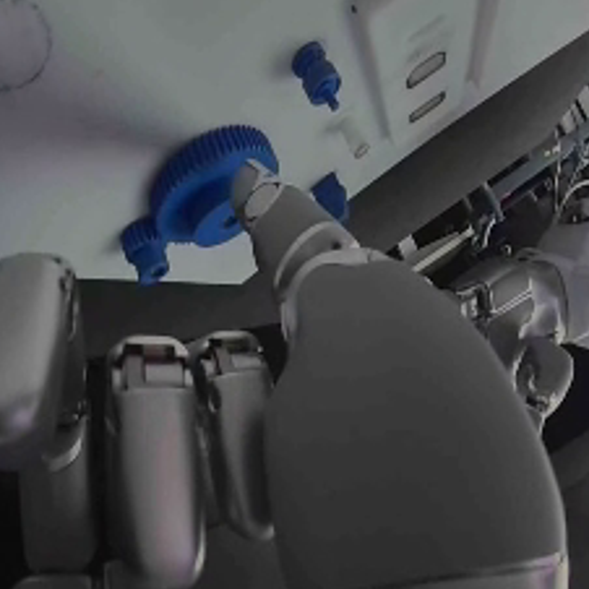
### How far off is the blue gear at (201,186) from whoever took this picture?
137 millimeters

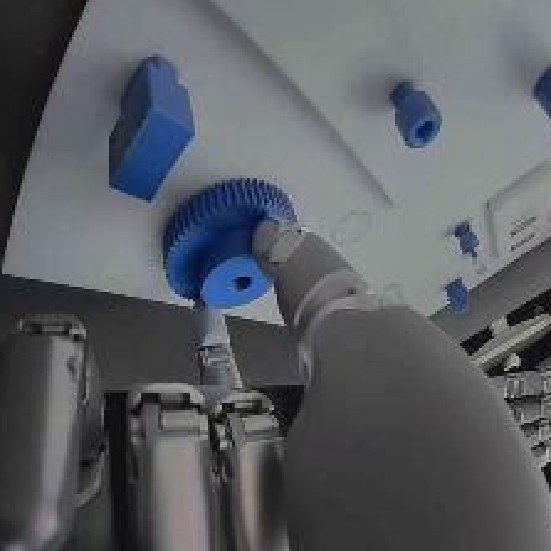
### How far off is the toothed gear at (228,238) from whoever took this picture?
127 millimeters

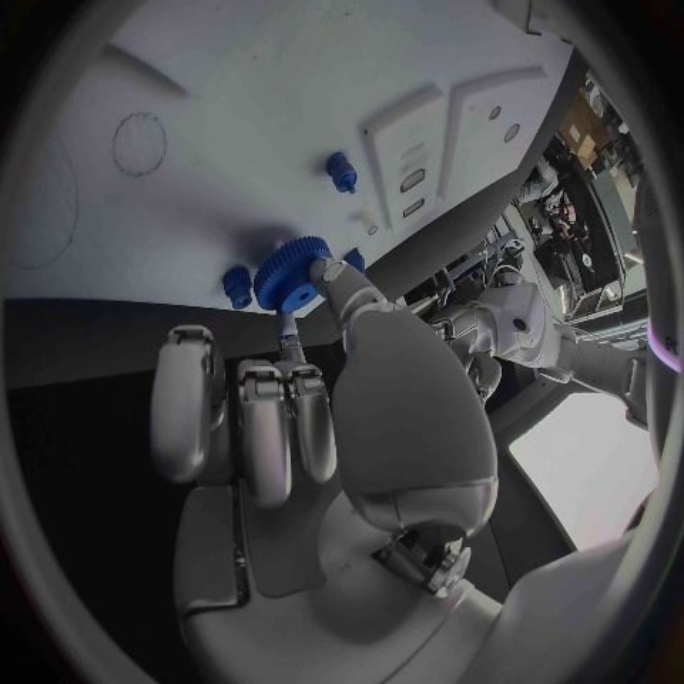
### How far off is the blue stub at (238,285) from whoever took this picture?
126 millimeters

